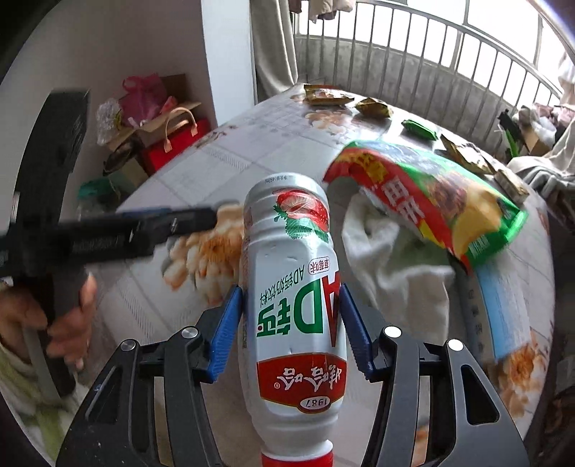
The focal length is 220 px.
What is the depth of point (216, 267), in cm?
17.8
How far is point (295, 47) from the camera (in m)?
1.591
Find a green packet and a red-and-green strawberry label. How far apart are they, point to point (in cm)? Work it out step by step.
Green packet: at (454, 209), depth ≈ 14.4 cm
Red-and-green strawberry label: at (306, 216), depth ≈ 12.5 cm
Gap in the image plane ≈ 12.3 cm
Depth gap = 14.4 - 12.5 = 1.9 cm
Total distance = √(gap in the image plane² + depth gap²) = √(12.3² + 1.9²) = 12.4 cm
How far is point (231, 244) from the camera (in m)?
0.192
